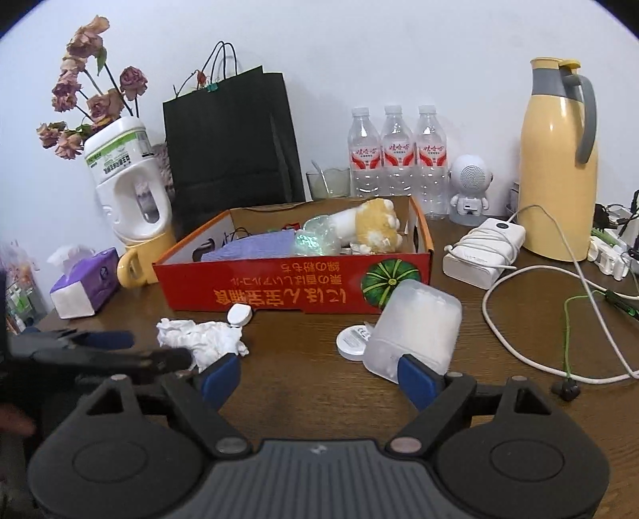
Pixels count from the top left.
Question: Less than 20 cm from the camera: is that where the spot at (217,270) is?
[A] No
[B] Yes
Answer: [A] No

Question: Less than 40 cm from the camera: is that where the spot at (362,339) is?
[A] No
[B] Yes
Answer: [B] Yes

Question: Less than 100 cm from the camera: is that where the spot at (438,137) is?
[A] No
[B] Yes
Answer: [B] Yes

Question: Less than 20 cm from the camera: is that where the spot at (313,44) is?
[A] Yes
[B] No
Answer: [B] No

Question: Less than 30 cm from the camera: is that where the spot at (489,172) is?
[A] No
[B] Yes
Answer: [A] No

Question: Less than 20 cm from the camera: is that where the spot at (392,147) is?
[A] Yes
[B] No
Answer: [B] No

